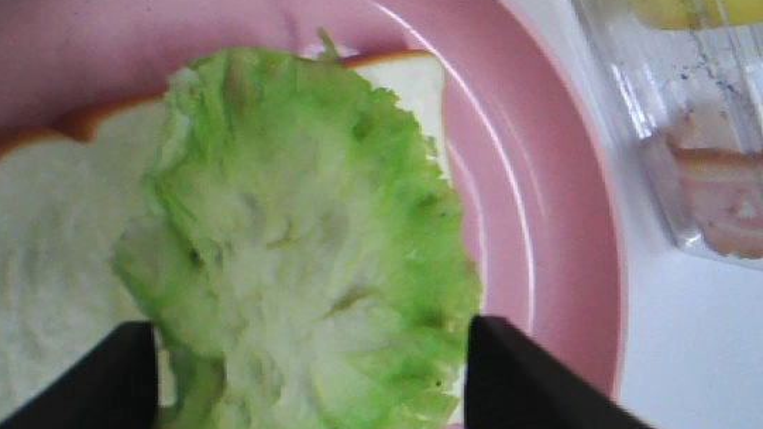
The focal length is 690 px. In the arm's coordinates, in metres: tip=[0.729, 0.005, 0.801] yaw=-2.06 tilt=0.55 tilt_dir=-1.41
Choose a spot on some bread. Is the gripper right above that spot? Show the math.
Bread: at (30, 287)
Spot straight below the gripper: (197, 301)
Gap right in the picture ≈ -0.041 m
Gap up in the picture ≈ 0.009 m
Picture right, in the arm's axes = (cos(yaw), sin(yaw)) = (cos(-2.06), sin(-2.06)) = (-0.470, -0.883)
Picture up, in the arm's axes = (-sin(yaw), cos(yaw)) = (0.883, -0.470)
Move = gap right · picture right + gap up · picture up = -0.041 · (-0.470, -0.883) + 0.009 · (0.883, -0.470) = (0.027, 0.032) m
Target = tip + move = (0.729, 0.005) + (0.027, 0.032) = (0.756, 0.037) m
Distance to move = √(0.027² + 0.032²) = 0.042 m
Lined up (within 0.02 m)? 0.042 ≥ 0.02, so no
